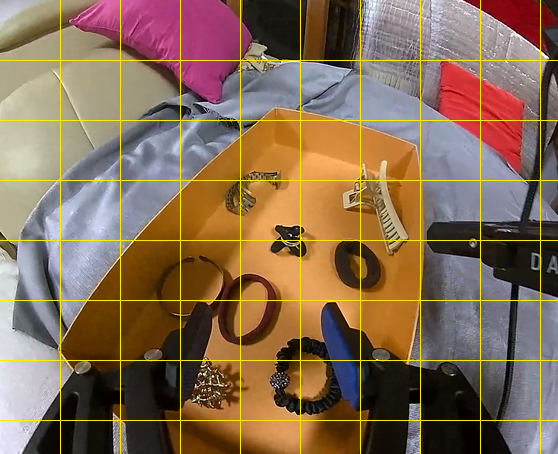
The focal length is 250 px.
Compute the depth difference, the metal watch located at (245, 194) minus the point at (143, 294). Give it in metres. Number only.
0.077
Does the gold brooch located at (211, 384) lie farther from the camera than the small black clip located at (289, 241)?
No.
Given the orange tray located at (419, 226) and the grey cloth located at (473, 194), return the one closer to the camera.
orange tray
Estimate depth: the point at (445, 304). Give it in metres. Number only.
0.189
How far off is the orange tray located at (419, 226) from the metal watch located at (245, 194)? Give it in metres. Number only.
0.174
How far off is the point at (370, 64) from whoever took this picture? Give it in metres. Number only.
0.841
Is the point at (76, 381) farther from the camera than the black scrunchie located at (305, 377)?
No.
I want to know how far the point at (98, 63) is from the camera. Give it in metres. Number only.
0.308
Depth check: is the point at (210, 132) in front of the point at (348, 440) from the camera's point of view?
No.
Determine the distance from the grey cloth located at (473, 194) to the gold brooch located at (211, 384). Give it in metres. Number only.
0.499
